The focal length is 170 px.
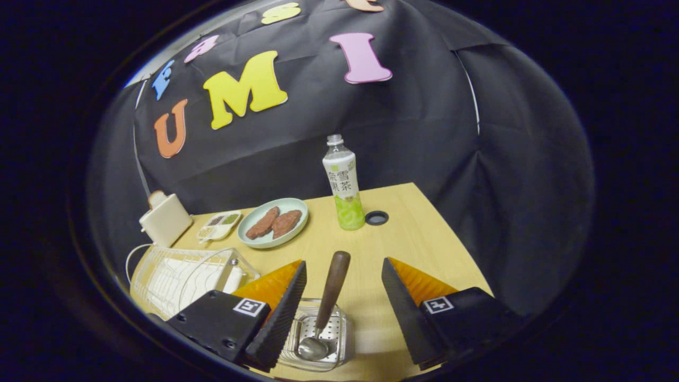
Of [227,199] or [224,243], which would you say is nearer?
[224,243]

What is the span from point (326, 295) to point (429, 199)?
0.675 metres

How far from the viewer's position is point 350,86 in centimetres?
45.0

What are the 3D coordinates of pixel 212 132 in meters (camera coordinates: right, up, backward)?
(-0.536, 0.296, -0.487)

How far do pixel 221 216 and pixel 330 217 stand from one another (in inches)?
17.11

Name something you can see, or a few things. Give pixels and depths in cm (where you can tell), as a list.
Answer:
- spoon (328, 307): 10.6 cm
- tabletop (419, 239): 30.4 cm
- white wire dish rack (175, 278)
- small metal basket (321, 337)
- small divided dish (219, 224): 46.0 cm
- cream toaster (165, 218)

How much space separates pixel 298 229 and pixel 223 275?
210mm

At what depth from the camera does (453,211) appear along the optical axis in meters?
0.698

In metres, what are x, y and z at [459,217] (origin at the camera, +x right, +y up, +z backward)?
(0.584, -0.128, -0.715)

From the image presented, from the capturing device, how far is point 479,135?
0.485 metres

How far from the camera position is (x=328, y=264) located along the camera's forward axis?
0.926ft

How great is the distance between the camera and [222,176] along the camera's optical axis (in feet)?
1.909

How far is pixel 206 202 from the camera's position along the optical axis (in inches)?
25.00

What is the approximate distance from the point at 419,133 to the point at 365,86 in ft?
0.875

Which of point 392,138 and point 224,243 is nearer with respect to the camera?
point 224,243

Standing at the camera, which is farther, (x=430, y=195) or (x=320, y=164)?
(x=430, y=195)

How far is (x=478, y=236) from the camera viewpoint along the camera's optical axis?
0.601 m

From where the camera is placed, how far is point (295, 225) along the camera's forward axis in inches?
15.82
